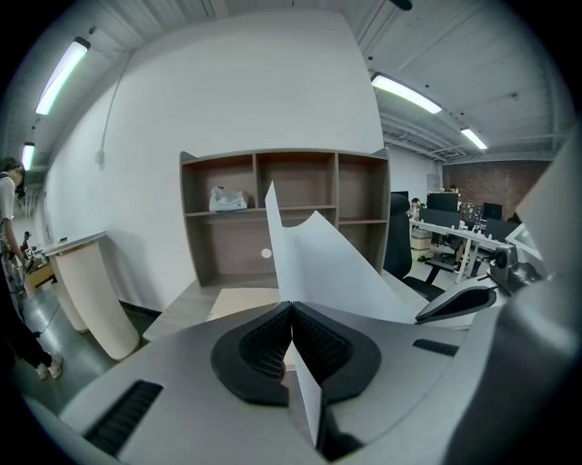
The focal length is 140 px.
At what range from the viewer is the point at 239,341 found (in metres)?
0.05

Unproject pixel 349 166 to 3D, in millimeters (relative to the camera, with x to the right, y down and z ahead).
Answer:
(290, -327, 599)

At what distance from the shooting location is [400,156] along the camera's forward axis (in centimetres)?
288.4

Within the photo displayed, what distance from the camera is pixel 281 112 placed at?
525 millimetres

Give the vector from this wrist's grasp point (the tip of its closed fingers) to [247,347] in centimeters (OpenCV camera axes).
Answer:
(-2.9, 0.4, -5.4)

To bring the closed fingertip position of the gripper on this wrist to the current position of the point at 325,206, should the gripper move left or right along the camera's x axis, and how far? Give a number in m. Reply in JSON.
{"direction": "right", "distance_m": 0.127}

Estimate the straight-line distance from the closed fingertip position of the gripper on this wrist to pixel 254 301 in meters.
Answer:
0.43

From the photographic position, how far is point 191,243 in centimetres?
51.7

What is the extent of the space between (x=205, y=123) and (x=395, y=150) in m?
4.36

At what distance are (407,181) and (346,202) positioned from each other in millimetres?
4104

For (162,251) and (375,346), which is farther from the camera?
(162,251)

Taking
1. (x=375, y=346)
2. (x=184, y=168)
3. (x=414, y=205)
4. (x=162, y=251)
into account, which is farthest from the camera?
(x=414, y=205)

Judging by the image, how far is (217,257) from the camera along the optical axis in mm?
659

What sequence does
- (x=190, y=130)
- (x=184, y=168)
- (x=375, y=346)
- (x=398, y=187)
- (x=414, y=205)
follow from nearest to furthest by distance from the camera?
(x=375, y=346) → (x=184, y=168) → (x=190, y=130) → (x=414, y=205) → (x=398, y=187)

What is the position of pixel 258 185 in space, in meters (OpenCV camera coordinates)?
(-0.122, -0.188, 0.513)

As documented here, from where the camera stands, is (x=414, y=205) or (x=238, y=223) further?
(x=414, y=205)

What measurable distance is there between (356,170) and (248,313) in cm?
73.3

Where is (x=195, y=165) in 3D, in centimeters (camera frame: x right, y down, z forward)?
(-39.7, -28.8, 48.0)

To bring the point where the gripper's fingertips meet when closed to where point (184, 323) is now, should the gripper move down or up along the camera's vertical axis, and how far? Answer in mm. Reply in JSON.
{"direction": "down", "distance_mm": 243}

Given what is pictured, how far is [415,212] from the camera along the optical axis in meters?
2.09

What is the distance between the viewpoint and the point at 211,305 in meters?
0.44

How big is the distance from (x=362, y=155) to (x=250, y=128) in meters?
0.51

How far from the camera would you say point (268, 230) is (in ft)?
2.13

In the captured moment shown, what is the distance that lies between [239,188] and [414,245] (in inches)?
120.43

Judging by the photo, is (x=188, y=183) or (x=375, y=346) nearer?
(x=375, y=346)

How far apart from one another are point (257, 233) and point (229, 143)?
45.4 centimetres

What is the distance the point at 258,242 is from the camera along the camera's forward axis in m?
0.66
